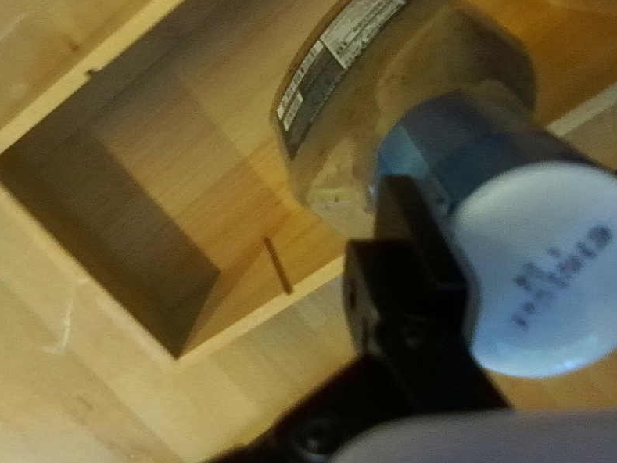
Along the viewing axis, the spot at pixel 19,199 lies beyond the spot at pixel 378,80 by 135 millimeters.
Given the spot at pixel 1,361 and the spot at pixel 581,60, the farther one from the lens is the spot at pixel 1,361.
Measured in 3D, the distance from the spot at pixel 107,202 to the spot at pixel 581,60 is 237 millimeters.
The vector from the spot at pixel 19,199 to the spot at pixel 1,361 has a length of 133 millimeters.
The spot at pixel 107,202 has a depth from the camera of 424 millimeters.
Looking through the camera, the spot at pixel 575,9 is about 410 millimeters away.
